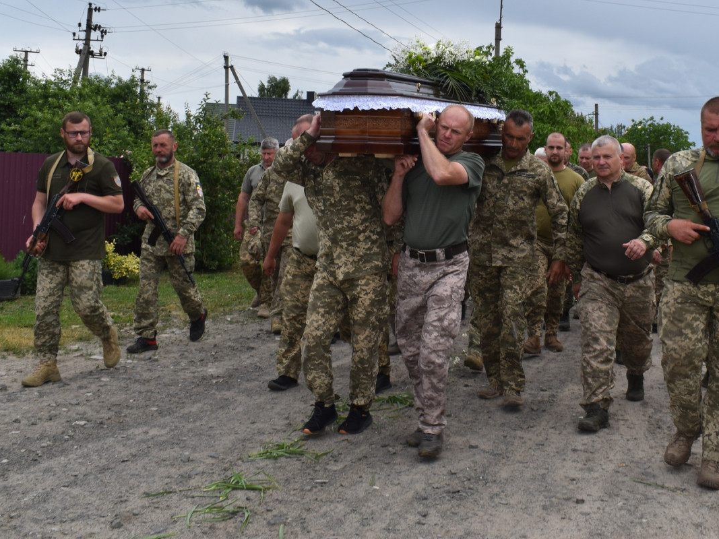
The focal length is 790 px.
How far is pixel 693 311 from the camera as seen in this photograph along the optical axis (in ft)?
14.9

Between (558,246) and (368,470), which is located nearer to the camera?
(368,470)

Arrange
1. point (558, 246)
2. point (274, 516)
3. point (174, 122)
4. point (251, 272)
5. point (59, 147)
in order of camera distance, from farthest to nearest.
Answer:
point (59, 147)
point (174, 122)
point (251, 272)
point (558, 246)
point (274, 516)

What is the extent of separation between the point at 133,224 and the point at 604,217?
35.4 feet

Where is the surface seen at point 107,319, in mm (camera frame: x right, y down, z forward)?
(-2235, 440, 7096)

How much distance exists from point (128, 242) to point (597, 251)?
10516 mm

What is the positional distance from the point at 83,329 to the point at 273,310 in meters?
2.16

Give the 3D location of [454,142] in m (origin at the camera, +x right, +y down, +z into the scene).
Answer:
(0.61, -0.81, 5.00)

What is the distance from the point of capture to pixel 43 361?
22.0 feet

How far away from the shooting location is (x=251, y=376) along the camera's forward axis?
23.4ft

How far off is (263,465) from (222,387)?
2062 millimetres

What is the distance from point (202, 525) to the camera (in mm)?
3902

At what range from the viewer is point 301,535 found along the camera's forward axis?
12.5 feet

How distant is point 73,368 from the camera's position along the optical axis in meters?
7.31

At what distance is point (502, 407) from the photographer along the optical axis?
19.9ft

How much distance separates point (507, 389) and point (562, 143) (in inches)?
129

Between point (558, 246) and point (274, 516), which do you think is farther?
point (558, 246)

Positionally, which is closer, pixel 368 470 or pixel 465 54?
pixel 368 470

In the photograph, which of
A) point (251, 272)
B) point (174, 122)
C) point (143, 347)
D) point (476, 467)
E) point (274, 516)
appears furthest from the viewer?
point (174, 122)

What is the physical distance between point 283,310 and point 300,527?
2721 mm

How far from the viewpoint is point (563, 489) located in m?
4.41

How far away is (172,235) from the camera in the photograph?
811cm

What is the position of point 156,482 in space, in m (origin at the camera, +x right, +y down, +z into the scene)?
(-1.14, 1.20, 4.50)
